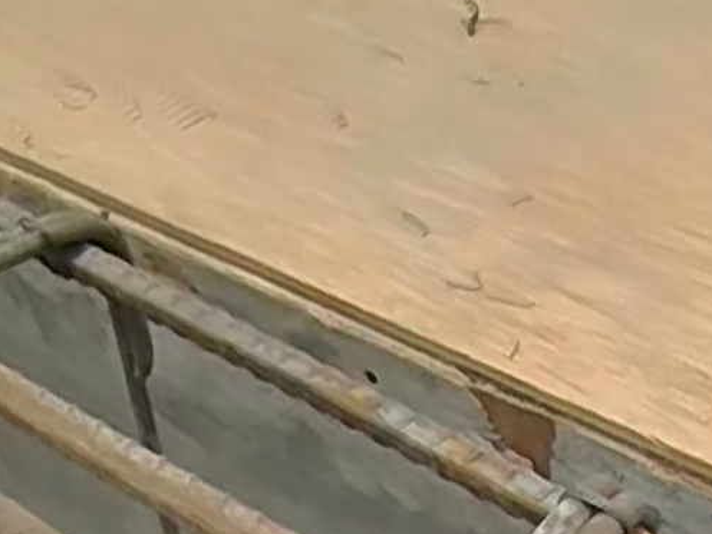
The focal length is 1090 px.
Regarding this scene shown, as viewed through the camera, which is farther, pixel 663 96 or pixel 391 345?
pixel 663 96

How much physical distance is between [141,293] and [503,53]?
25.4 centimetres

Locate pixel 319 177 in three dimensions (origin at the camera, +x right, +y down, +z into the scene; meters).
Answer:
(-0.013, -0.033, 0.414)

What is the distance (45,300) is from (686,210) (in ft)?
0.864

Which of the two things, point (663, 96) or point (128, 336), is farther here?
point (663, 96)

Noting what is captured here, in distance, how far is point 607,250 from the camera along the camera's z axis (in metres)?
0.366

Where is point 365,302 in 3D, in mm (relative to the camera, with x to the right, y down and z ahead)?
(3, 11, 346)

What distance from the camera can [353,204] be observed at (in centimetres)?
39.7

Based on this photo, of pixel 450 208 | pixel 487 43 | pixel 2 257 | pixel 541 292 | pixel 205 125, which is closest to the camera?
pixel 2 257

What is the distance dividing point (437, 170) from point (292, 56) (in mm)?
113

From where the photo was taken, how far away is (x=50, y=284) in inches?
18.18

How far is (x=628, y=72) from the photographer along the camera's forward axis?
0.492 metres

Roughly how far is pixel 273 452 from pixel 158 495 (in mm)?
164

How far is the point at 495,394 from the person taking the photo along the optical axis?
0.320 meters

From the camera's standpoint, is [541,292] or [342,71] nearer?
[541,292]

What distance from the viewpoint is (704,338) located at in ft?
1.067

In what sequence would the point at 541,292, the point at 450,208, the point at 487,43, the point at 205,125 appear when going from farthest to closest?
the point at 487,43 > the point at 205,125 > the point at 450,208 > the point at 541,292

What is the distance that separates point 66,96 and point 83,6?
12.7 cm

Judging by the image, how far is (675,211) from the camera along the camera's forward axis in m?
0.386

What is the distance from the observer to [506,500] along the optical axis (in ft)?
0.833

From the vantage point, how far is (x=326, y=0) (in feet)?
1.851

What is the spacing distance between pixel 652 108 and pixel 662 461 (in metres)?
0.213

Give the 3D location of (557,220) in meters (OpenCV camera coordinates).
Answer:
(0.072, -0.017, 0.386)
